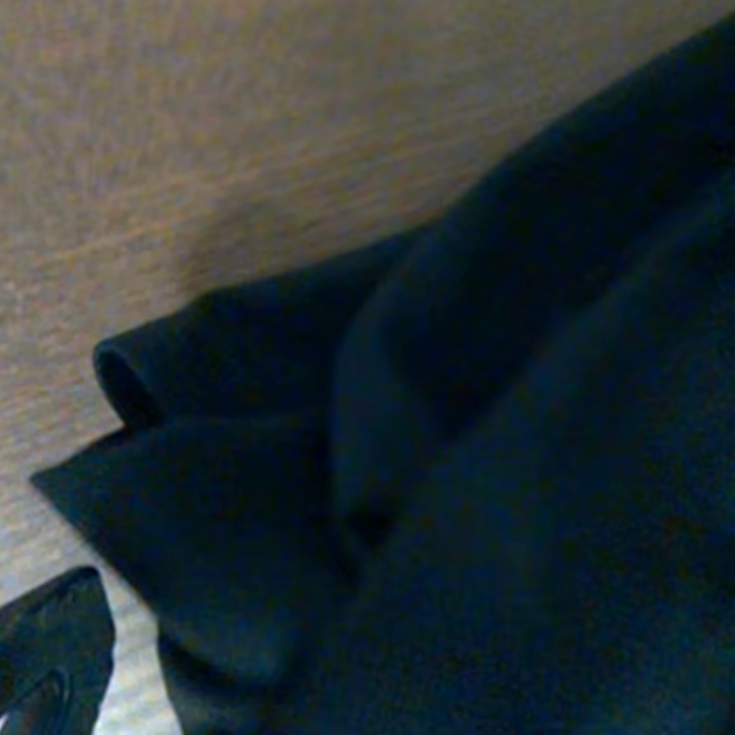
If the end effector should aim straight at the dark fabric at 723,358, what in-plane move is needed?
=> 2.5 inches to the right, 0.2 inches up
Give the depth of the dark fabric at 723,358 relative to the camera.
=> 5.9 inches
